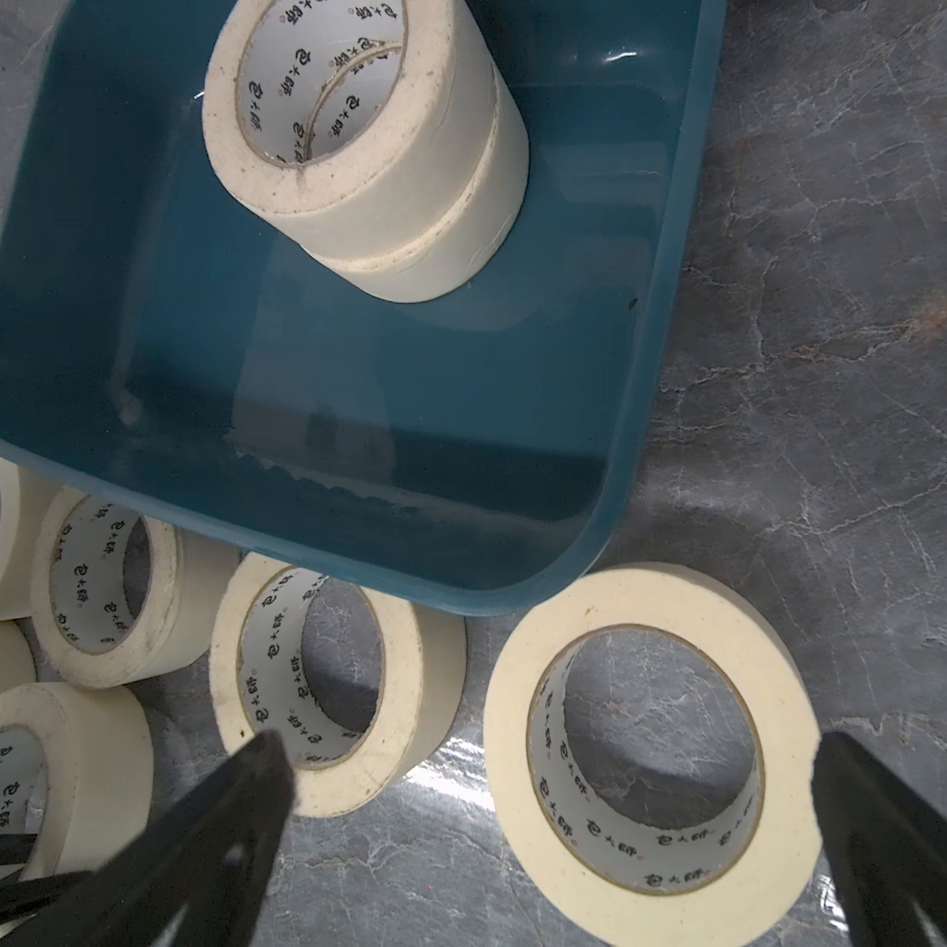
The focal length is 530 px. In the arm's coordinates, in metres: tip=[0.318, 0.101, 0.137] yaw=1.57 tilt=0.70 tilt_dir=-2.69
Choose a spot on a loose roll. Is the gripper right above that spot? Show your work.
Loose roll: pixel (645, 599)
Where the gripper would land: (656, 645)
Offset right in the picture ≈ 0.003 m
Offset up in the picture ≈ 0.020 m
Picture right, in the arm's axes = (cos(yaw), sin(yaw)) = (cos(1.57), sin(1.57)) = (0.001, 1.000)
Picture up, in the arm's axes = (-sin(yaw), cos(yaw)) = (-1.000, 0.001)
Move = offset right · picture right + offset up · picture up = 0.003 · (0.001, 1.000) + 0.020 · (-1.000, 0.001) = (-0.020, 0.003) m
Goal = tip + move = (0.318, 0.101) + (-0.020, 0.003) = (0.298, 0.104) m
Length of the move = √((-0.020)² + 0.003²) = 0.02022 m
Lined up (within 0.02 m)? 0.02022 ≥ 0.02, so no
